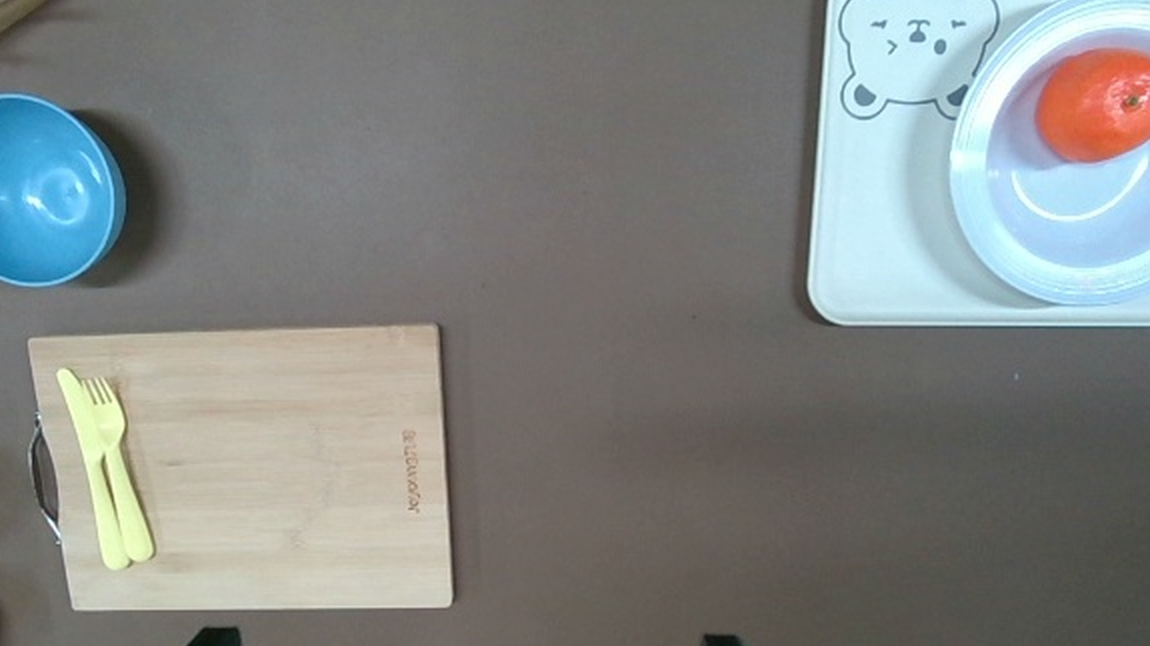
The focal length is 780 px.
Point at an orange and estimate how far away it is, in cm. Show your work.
Location: (1095, 115)
Edges: (1095, 51), (1095, 161)
Size in pixels = 161 − 51 = 110 px
Actual size ≈ 7.5 cm
Depth = focal length × actual size / size in pixels = 780 × 7.5 / 110 = 53.2 cm
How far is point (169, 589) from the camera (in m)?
0.66
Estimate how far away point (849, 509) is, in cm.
63.8
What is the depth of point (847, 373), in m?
0.62
